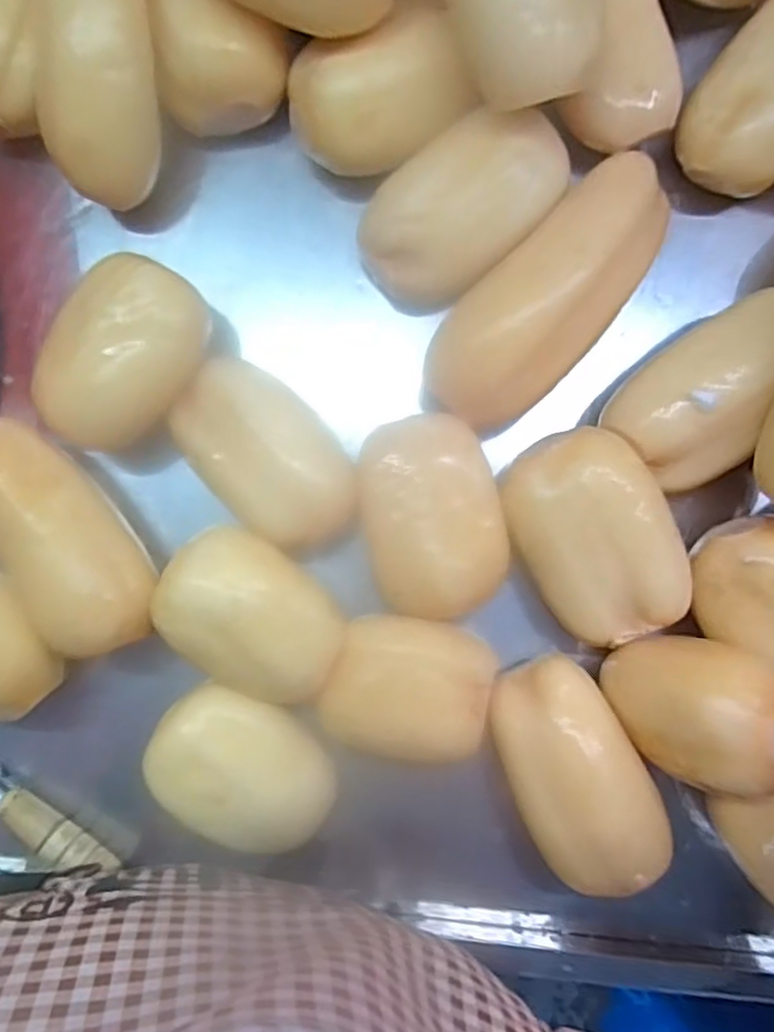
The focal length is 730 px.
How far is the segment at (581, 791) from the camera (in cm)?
44.3
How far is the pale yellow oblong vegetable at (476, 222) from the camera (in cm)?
44.4
